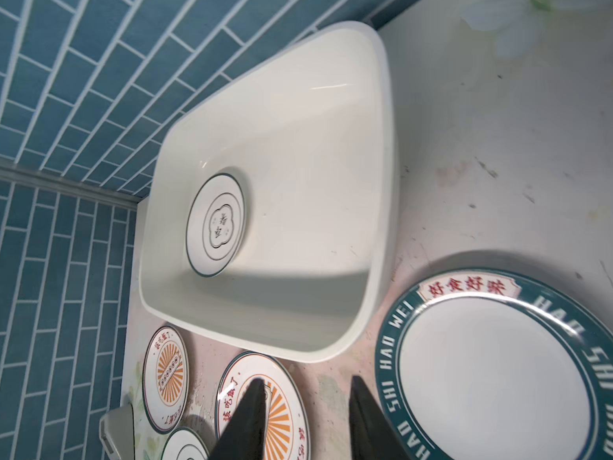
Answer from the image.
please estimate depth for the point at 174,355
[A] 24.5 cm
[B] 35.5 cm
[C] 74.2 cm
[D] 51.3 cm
D
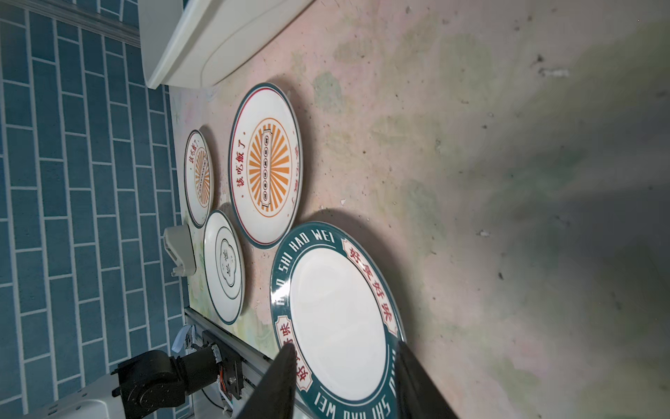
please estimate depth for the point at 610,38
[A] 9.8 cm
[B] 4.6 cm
A
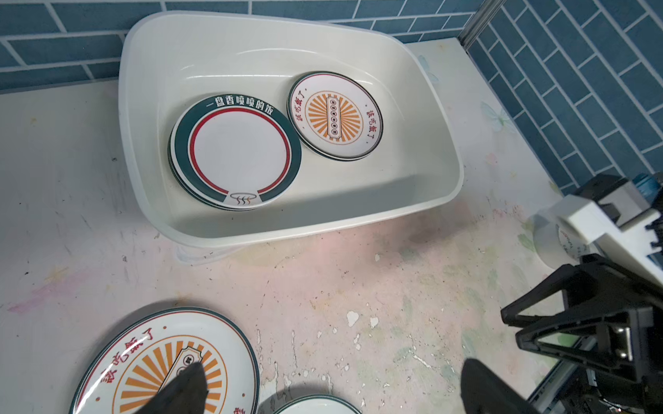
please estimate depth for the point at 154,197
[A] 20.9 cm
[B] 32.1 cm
B
